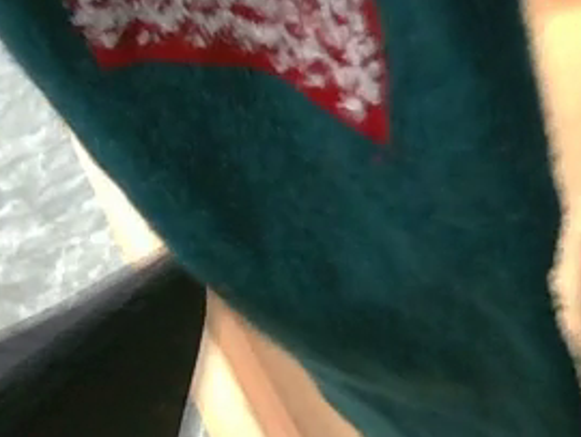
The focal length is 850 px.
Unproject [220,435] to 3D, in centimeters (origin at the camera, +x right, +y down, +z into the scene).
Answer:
(-2.1, 6.8, 27.9)

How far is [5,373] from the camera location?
0.305 ft

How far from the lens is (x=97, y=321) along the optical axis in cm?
10.8

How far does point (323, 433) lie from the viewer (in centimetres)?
31.5

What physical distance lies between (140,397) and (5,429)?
35 millimetres

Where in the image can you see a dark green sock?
(332,162)

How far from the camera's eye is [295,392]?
1.067ft

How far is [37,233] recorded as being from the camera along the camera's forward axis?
1.455 ft

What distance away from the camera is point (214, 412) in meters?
0.28

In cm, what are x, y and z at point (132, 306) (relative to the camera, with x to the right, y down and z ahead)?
(-2.0, 1.1, 11.4)

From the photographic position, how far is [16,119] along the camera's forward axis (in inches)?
19.66

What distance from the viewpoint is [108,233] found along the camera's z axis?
16.65 inches
